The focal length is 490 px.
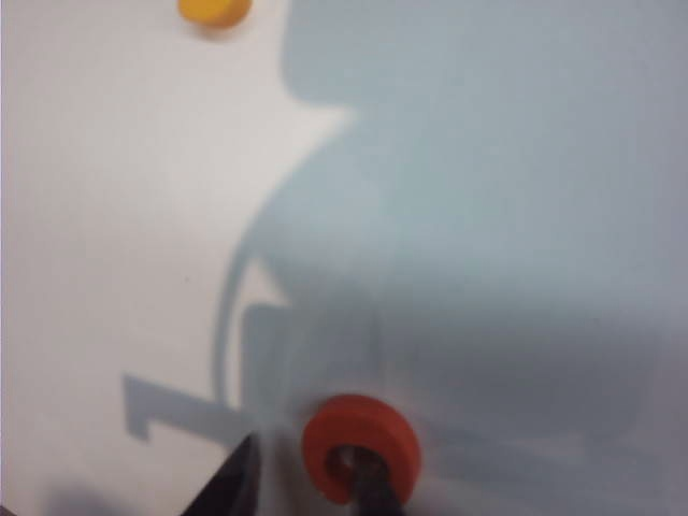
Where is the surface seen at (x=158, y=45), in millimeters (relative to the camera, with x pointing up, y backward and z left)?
(40, -94, 37)

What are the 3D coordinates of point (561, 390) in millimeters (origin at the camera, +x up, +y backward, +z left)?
(-22, -80, -35)

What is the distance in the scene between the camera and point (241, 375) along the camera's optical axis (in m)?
0.11

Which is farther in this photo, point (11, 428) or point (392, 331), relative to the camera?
point (11, 428)

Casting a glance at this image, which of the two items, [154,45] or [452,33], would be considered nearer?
[452,33]

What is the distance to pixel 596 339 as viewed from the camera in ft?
0.25

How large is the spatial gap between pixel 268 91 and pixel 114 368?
7.9 cm

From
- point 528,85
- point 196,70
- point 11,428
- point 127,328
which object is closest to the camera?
point 528,85

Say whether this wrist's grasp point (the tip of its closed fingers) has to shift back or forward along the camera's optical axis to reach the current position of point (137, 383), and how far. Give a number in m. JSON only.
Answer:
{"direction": "forward", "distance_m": 0.023}

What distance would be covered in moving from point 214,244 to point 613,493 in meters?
0.09

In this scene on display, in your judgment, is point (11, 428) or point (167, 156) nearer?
point (167, 156)

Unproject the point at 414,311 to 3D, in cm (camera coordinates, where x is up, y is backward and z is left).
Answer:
(-1.0, -8.7, -1.1)

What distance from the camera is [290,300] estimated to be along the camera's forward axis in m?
0.10

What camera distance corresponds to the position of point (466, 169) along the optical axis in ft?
0.25

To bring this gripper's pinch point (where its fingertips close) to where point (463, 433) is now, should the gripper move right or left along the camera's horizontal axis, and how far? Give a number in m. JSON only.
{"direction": "right", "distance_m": 0.029}

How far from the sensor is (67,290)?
121 mm

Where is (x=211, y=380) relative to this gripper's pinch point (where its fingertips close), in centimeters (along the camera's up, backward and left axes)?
(1.0, -1.4, 2.2)

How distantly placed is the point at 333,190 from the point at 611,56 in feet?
0.15

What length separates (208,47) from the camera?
90 mm

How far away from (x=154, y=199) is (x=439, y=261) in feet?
0.20

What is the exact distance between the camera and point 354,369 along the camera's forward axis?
0.09m

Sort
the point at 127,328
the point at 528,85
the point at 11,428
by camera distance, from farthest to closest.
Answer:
the point at 11,428 > the point at 127,328 > the point at 528,85

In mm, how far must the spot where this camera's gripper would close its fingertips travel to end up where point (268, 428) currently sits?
14

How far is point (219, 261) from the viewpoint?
0.330 ft

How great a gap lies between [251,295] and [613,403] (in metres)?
0.07

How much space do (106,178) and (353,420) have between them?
73 mm

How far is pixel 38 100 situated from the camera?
0.11m
